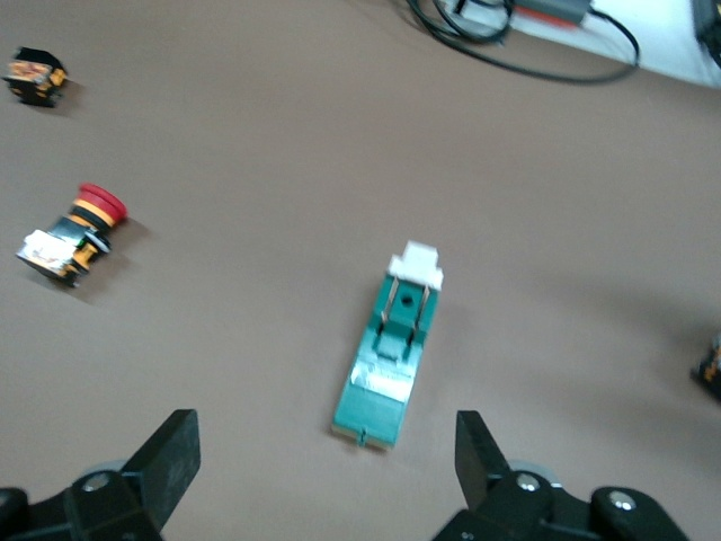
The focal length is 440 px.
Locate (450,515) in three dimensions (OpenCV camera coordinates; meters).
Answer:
(0.057, 0.157, 0.284)

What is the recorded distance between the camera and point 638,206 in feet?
1.389

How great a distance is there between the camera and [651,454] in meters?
0.314

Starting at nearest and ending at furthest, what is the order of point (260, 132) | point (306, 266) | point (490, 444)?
point (490, 444)
point (306, 266)
point (260, 132)

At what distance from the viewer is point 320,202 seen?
15.39 inches

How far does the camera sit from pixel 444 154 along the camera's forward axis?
1.415ft

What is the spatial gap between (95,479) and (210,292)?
0.802ft

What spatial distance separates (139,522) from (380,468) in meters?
0.231

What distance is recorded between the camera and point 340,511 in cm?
28.0

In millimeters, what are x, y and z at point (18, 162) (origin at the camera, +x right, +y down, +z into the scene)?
(-304, -99, 381)

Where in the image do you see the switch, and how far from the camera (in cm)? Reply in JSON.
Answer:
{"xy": [391, 349], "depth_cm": 29.9}

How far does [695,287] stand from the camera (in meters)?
0.385

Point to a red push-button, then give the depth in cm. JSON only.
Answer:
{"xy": [70, 234], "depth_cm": 32.2}

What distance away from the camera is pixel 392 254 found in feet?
1.223

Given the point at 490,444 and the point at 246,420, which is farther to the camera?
the point at 246,420

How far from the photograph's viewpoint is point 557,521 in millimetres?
97

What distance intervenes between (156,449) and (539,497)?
10.2 centimetres

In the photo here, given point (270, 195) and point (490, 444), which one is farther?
point (270, 195)

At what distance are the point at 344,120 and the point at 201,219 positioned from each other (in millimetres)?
176
